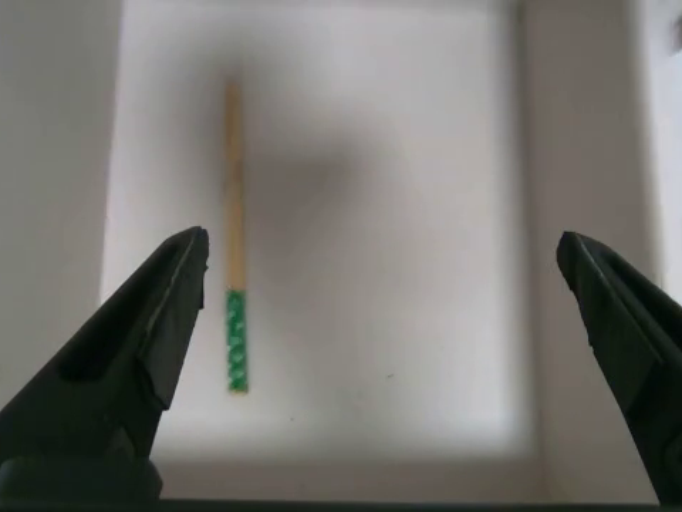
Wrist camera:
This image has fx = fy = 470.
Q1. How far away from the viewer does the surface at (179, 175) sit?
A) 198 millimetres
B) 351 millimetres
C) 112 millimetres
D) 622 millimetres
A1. B

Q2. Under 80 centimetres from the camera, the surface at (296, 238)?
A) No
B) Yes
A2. B

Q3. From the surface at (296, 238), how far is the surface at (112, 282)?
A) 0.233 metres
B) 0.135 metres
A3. B

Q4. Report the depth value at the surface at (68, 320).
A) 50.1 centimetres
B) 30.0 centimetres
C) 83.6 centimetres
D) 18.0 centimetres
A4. B

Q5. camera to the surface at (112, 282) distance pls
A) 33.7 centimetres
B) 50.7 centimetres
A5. A

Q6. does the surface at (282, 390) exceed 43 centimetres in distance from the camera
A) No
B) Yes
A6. A

